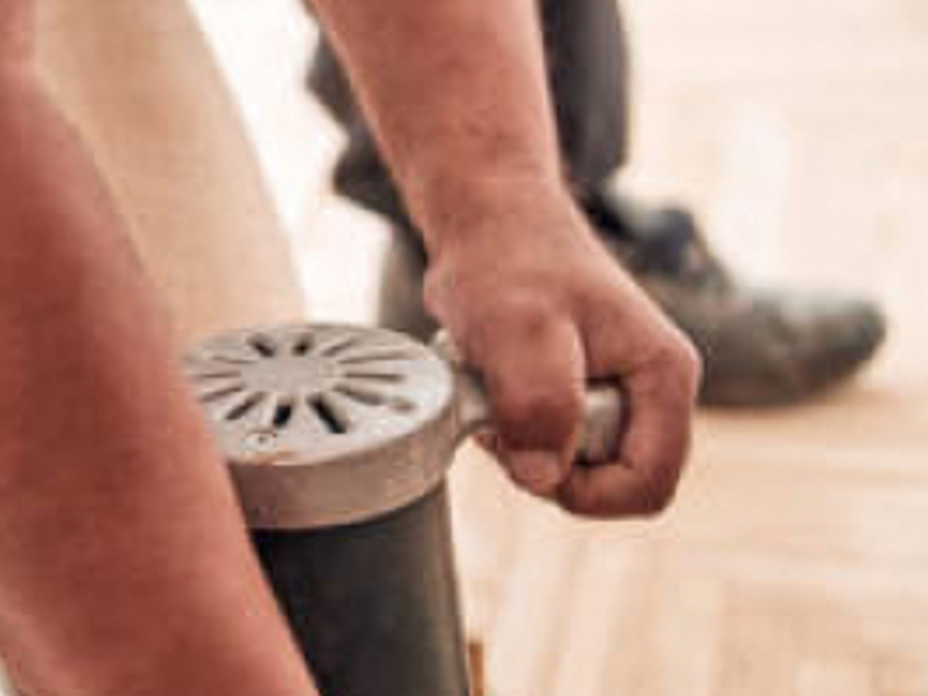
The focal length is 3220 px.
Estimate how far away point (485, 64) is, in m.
1.44
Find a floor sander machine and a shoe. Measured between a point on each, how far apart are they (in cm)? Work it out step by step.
Floor sander machine: pixel (379, 687), depth ~ 131.0 cm
Shoe: pixel (698, 302), depth ~ 193.1 cm
Gap in the image plane ~ 28.7 cm
Depth gap = 193.1 - 131.0 = 62.1 cm
Total distance = sqrt(gap in the image plane**2 + depth gap**2) = sqrt(28.7**2 + 62.1**2) = 68.4 cm
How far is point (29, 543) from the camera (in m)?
1.11
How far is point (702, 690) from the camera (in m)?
1.67
